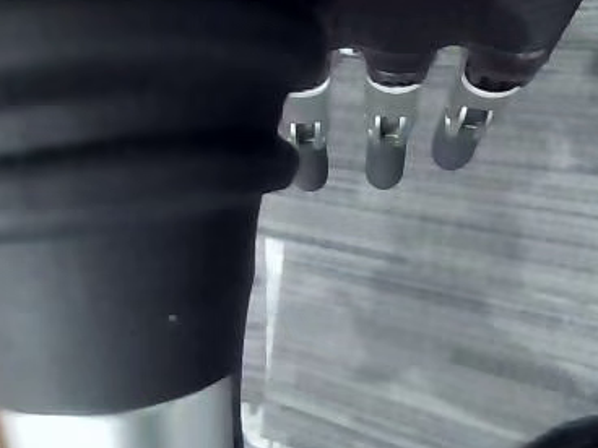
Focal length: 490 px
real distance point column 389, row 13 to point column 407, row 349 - 60.2 centimetres
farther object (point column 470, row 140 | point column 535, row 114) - point column 535, row 114
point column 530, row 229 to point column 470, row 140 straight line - 39.1 centimetres
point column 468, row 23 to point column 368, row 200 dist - 57.3 centimetres
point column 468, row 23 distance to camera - 8.3 centimetres
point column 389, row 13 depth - 7.7 centimetres
